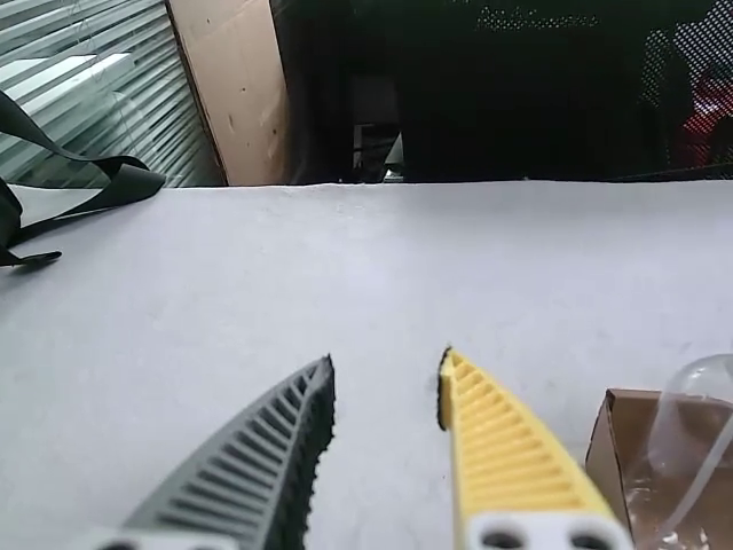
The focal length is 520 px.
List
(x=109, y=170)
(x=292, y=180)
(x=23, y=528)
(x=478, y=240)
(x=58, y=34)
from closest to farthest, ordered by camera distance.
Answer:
1. (x=23, y=528)
2. (x=478, y=240)
3. (x=109, y=170)
4. (x=58, y=34)
5. (x=292, y=180)

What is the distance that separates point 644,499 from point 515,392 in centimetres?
9.0

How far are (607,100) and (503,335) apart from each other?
328 mm

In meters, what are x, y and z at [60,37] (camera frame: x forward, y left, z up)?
(0.639, 0.380, 0.294)

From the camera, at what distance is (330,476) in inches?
9.65

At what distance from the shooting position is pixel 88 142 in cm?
69.6

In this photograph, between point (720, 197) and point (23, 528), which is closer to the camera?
point (23, 528)

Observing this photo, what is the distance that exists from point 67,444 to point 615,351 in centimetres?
30.2

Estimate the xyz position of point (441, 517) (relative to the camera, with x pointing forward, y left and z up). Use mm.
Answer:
(227, -33, -106)

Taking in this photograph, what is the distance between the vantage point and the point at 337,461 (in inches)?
9.87

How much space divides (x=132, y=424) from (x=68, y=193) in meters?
0.29

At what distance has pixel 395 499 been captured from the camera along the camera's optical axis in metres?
0.23

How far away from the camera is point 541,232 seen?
0.38 meters

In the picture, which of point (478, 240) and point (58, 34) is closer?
point (478, 240)

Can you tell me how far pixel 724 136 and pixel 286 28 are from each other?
3.426 feet

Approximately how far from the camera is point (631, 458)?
200mm

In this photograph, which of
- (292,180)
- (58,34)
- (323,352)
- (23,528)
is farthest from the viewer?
(292,180)

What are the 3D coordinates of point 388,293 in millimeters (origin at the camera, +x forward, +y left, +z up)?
(343, -14, -13)

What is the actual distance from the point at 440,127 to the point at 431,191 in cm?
15.1

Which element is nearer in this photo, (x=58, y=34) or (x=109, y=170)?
(x=109, y=170)

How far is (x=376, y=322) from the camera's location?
32.3cm

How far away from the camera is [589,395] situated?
0.885ft

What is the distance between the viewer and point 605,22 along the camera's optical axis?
459mm
